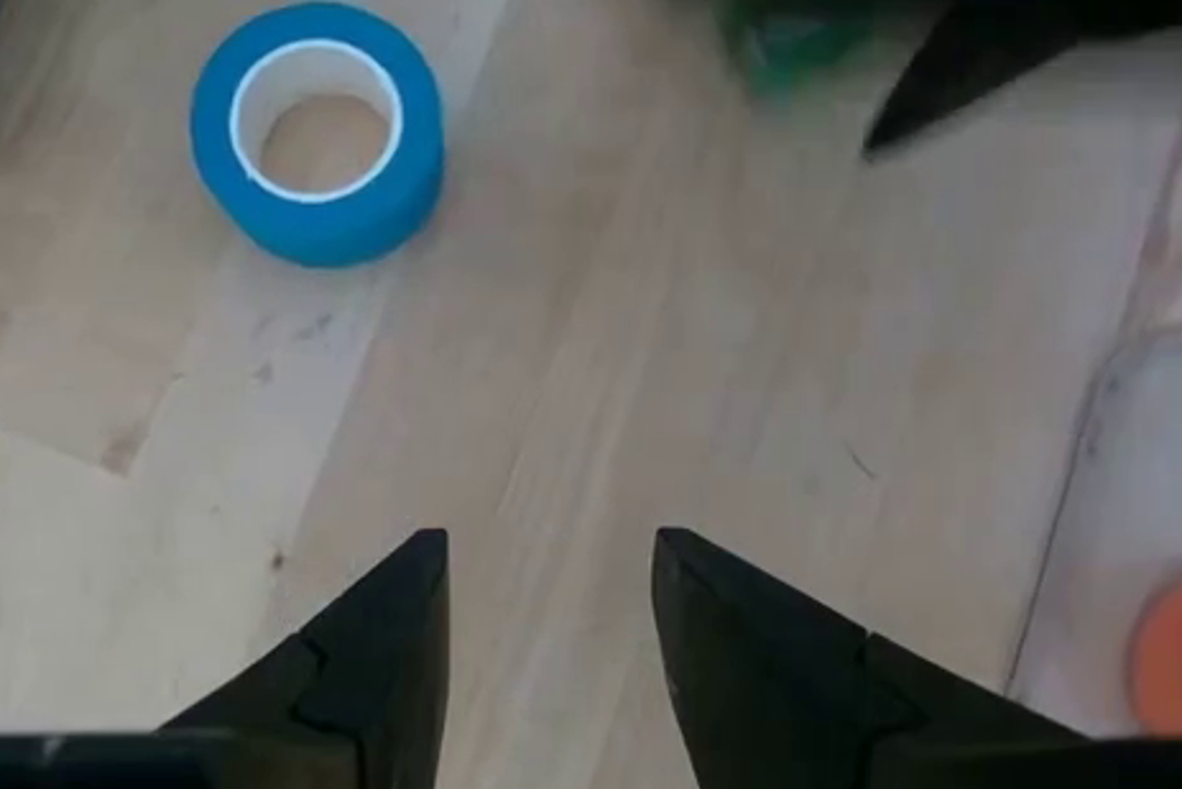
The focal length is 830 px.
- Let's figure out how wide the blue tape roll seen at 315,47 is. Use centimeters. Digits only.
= 6.1
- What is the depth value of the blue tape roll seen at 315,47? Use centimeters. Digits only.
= 20.6
